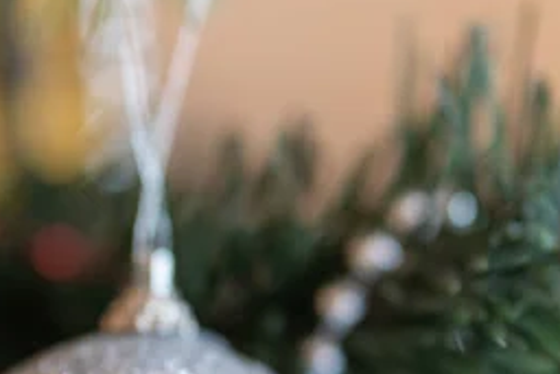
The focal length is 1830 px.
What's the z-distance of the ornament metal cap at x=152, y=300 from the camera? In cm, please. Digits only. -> 25.3
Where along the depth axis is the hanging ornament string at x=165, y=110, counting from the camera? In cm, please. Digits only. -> 26.5
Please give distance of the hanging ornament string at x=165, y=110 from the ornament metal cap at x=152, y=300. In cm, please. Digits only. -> 3.0
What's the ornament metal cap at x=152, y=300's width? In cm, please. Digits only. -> 1.2
